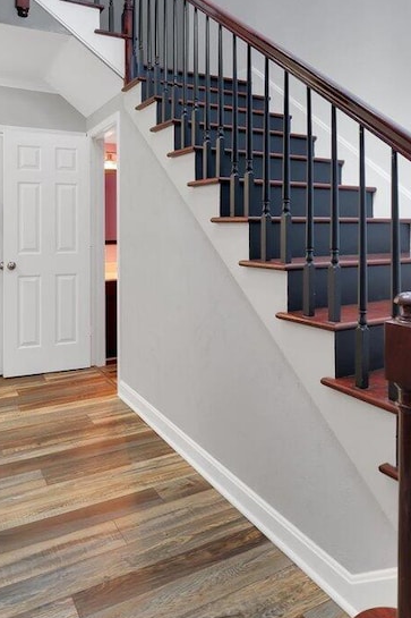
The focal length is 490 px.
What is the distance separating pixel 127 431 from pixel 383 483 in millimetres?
1854

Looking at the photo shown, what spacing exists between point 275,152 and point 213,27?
6.68 feet

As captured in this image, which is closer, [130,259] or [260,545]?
[260,545]

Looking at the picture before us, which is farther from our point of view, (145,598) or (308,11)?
(308,11)

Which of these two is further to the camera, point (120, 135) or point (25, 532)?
point (120, 135)

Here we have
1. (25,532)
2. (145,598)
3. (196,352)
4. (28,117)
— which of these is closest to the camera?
(145,598)

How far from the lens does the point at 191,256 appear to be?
8.38ft

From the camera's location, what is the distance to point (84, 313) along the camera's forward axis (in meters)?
4.22

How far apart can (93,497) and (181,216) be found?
1.43 meters

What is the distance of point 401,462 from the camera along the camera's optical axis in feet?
3.79

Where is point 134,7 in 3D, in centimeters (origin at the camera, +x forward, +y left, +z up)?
(294, 48, 202)

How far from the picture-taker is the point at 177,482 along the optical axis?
257 centimetres

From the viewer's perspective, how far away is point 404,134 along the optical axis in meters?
1.27

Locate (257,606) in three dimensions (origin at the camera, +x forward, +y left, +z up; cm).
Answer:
(185, -17, -97)

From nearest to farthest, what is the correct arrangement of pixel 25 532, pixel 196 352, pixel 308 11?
pixel 25 532 < pixel 196 352 < pixel 308 11

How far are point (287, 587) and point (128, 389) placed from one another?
1.82 metres

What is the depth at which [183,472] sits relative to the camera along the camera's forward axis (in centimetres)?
266

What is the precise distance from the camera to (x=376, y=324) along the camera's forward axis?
5.64 feet

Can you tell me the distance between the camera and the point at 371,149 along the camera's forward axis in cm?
296

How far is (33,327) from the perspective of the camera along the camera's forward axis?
4.03m

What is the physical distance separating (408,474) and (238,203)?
53.2 inches

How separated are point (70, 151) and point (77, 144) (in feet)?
0.28

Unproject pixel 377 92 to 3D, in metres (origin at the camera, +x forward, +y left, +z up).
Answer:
(2.75, -1.03, 1.30)
